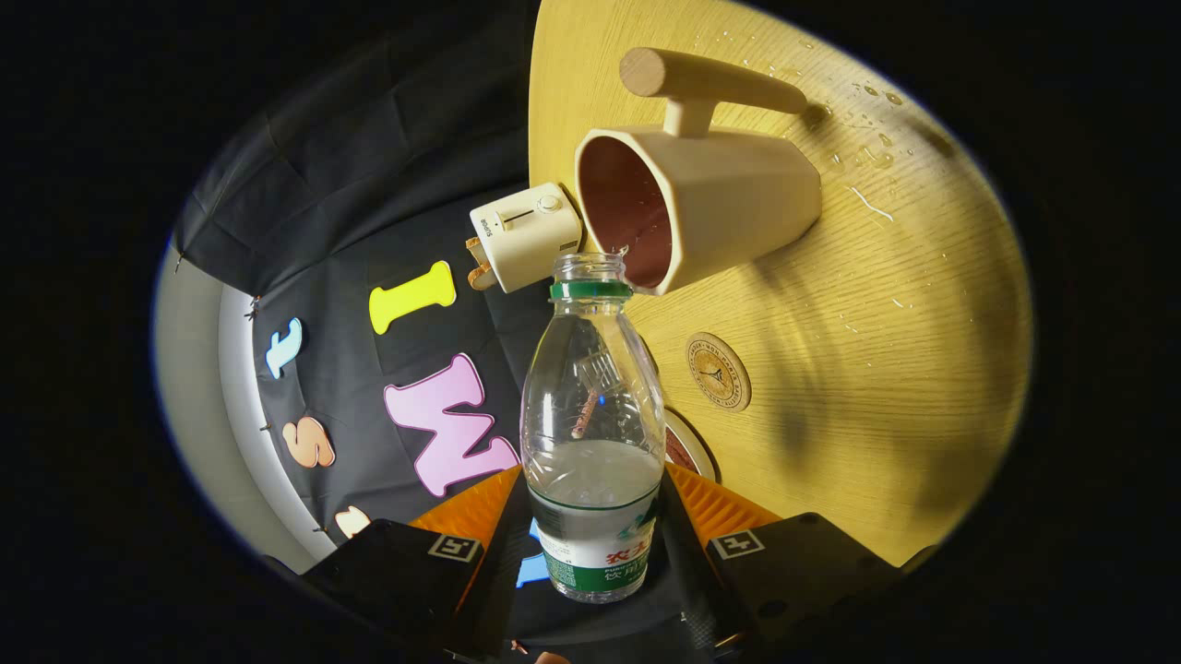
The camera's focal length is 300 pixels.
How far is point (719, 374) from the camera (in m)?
0.32
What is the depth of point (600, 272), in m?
0.11
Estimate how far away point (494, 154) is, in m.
0.73
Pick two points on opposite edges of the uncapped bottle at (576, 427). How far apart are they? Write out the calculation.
Real size ~ 5.6 cm
Edge pixels: (520, 427), (664, 427)
Size in pixels = 664 - 520 = 144 px
